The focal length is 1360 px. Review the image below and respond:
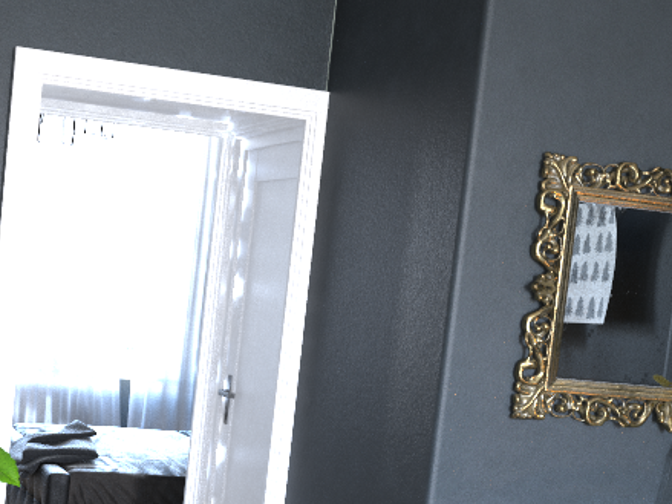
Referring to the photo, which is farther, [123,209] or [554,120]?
[123,209]

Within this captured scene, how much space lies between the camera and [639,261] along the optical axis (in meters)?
4.18

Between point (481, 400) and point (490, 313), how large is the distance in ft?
0.83

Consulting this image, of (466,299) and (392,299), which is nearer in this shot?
(466,299)

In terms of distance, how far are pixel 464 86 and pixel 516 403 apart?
926 mm

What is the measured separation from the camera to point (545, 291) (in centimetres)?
404

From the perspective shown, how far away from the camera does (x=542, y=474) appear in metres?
4.09

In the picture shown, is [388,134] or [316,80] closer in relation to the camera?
[388,134]

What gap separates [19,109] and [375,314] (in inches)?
54.4

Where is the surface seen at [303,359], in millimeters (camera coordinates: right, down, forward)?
(-116, 388, 4936)

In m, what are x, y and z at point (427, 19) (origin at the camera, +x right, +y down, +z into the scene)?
(0.27, -0.70, 4.33)

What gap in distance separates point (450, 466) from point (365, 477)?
1.49ft

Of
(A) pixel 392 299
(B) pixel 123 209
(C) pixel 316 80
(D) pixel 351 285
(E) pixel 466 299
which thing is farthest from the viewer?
(B) pixel 123 209

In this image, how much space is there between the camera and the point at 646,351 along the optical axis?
13.8 feet

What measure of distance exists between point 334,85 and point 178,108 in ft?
2.61

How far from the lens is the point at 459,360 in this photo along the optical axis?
398cm

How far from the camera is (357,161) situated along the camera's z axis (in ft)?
15.4

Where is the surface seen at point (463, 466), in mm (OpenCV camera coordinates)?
(370, 625, 3989)

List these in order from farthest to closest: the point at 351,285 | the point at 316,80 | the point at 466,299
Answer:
1. the point at 316,80
2. the point at 351,285
3. the point at 466,299

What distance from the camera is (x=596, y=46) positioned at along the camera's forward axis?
13.5ft

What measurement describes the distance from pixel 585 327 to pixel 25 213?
6.17ft

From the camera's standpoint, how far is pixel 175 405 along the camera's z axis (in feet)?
31.3

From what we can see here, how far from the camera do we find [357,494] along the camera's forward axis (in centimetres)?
439
